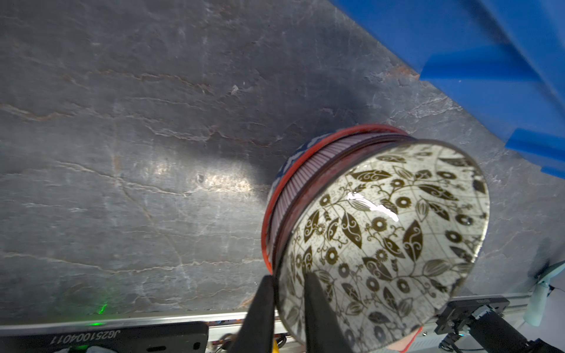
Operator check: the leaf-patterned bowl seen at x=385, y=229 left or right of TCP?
right
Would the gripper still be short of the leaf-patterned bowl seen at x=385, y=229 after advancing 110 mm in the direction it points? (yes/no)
no
